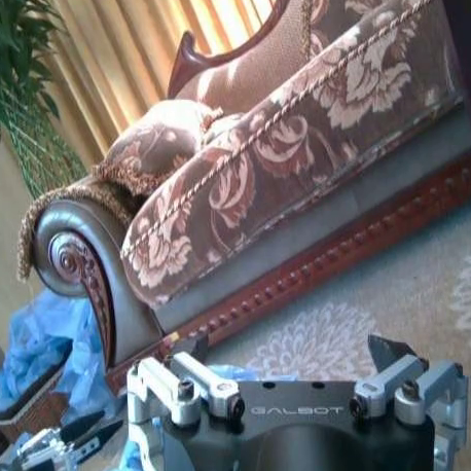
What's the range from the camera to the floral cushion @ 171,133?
Approx. 1102 millimetres
